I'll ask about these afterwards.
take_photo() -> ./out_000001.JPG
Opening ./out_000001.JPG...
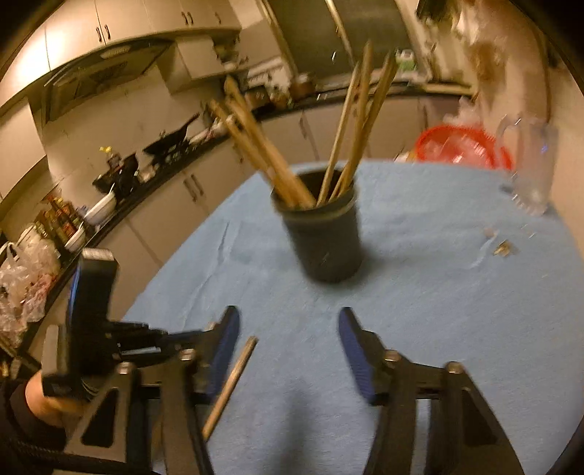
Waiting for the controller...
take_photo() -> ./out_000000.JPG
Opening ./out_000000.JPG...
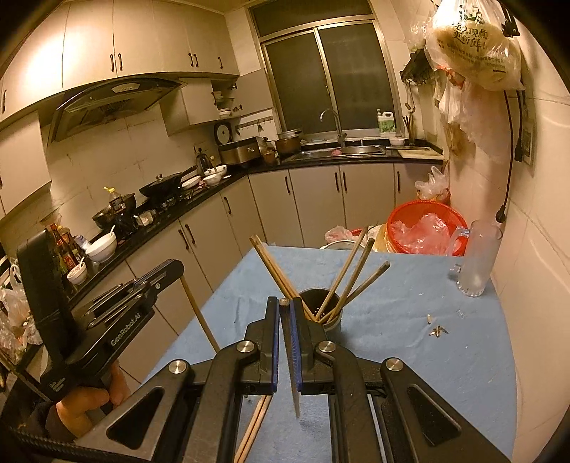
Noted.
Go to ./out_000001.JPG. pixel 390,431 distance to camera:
40 mm
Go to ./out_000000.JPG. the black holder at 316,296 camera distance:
353 mm
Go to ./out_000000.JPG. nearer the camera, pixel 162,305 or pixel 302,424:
pixel 302,424
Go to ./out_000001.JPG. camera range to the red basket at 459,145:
438 mm
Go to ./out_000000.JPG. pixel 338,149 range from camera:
1659 mm
